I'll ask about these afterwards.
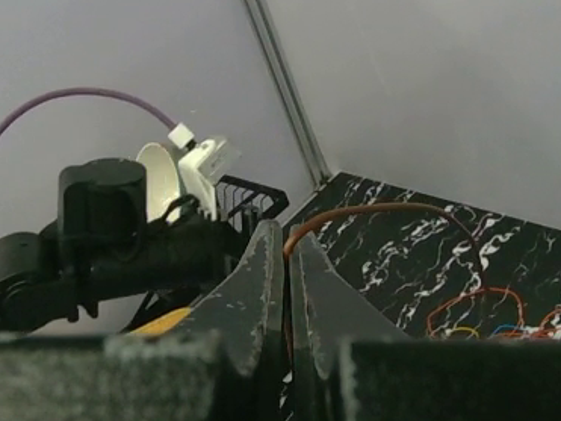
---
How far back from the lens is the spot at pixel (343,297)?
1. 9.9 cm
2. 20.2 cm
1
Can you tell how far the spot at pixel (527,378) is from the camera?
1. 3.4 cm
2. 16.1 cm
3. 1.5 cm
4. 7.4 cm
1
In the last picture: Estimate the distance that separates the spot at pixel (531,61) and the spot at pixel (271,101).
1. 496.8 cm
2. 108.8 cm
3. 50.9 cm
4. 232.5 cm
3
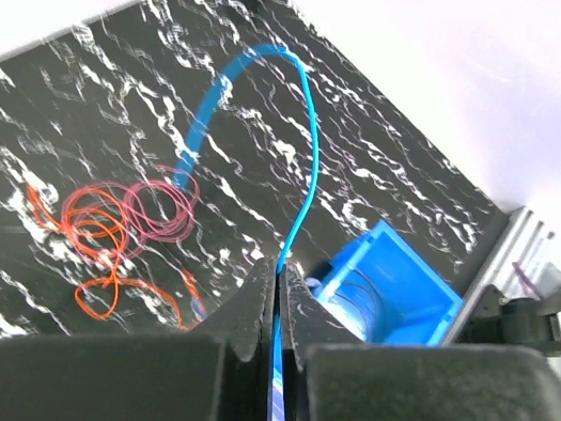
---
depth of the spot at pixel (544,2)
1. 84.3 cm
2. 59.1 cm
2
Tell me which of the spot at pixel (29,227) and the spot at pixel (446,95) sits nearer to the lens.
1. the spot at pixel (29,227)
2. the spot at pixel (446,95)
1
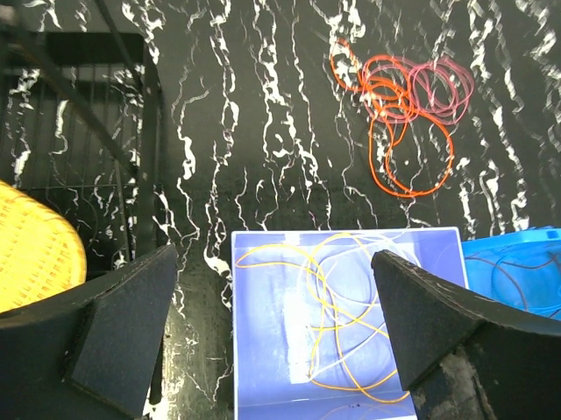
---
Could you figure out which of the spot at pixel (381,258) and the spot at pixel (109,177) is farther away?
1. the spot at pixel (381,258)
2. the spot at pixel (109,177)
2
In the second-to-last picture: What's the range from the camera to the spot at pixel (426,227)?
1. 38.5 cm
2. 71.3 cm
2
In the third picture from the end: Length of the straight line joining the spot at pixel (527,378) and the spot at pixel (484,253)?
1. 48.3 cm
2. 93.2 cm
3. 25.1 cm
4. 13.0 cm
2
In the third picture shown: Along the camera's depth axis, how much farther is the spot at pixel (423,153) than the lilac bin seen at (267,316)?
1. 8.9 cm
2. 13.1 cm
1
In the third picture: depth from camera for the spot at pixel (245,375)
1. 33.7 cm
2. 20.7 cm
1
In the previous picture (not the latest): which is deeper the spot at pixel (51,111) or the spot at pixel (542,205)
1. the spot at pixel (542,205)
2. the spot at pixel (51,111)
1
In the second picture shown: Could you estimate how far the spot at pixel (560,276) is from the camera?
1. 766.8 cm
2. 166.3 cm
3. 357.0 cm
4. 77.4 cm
4
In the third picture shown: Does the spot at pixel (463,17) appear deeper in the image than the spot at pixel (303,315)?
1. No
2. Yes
2
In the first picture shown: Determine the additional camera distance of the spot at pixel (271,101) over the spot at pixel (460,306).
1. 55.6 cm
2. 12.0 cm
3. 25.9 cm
3
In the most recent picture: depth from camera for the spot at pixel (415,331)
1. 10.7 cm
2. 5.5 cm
1
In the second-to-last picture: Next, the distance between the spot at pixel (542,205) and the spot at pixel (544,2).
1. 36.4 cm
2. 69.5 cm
1
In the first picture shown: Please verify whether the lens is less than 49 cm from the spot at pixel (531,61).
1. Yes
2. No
2
